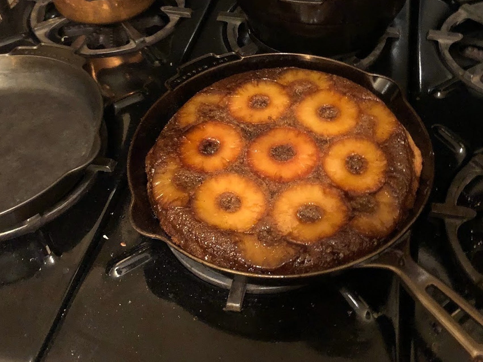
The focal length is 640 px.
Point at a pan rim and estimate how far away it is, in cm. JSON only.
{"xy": [315, 273], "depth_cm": 58.3}
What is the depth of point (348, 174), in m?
0.692
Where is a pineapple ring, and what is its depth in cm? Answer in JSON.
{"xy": [309, 212], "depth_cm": 66.2}
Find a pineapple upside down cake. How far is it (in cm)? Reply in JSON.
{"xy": [283, 172], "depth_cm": 69.2}
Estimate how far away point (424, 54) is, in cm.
85.6
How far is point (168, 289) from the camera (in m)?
0.650
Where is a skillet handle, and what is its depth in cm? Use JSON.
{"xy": [50, 53], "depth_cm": 78.8}
